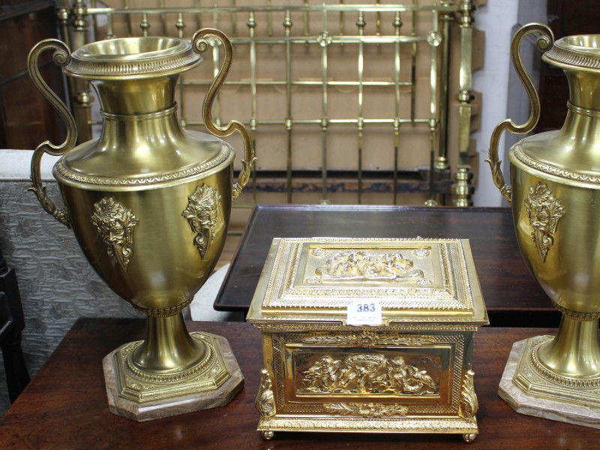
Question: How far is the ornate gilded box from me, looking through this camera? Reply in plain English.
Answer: 1.32 m from the camera.

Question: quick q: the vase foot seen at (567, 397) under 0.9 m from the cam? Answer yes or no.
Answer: no

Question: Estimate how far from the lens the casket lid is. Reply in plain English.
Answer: About 1.35 m from the camera.

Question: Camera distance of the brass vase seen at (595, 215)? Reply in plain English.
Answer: The depth is 1.28 m.

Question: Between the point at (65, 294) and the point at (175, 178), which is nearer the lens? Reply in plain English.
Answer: That's the point at (175, 178).

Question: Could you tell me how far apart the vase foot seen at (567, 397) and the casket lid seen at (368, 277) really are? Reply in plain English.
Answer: Roughly 0.30 m.

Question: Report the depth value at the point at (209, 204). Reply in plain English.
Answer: Its depth is about 1.33 m.

